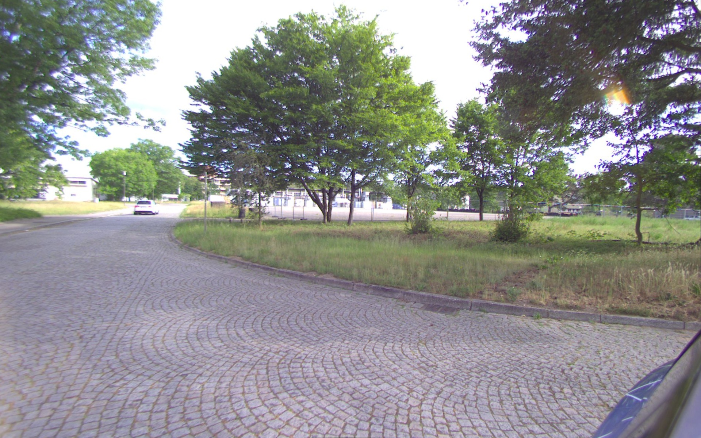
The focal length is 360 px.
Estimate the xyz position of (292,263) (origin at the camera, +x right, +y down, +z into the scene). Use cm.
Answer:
(-122, 109, 840)

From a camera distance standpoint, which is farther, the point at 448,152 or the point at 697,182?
the point at 448,152

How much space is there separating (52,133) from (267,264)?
2617 centimetres

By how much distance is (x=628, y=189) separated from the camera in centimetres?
1188

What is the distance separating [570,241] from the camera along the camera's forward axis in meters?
11.5

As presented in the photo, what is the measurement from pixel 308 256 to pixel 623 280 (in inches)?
250

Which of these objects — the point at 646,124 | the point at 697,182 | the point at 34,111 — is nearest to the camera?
the point at 697,182

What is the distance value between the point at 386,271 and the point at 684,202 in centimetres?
1181

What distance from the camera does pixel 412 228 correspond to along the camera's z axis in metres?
15.9

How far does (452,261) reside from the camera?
27.1 feet

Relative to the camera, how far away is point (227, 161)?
1870cm

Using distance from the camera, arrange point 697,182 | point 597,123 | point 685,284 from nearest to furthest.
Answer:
1. point 685,284
2. point 697,182
3. point 597,123

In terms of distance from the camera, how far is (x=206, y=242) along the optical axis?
11302 millimetres

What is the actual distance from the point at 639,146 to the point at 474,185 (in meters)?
15.3

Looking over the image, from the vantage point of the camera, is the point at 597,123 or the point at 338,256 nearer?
the point at 338,256

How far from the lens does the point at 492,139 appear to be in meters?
25.6

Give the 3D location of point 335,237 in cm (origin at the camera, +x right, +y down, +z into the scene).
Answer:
(-35, 76, 1247)

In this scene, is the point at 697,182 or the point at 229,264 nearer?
the point at 229,264

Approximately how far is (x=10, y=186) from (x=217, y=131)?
3895 centimetres

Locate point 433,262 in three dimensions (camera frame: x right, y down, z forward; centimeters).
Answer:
(196, 102, 807)

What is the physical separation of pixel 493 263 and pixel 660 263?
3.17 metres

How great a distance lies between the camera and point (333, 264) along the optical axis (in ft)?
26.7

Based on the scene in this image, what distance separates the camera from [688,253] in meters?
8.70
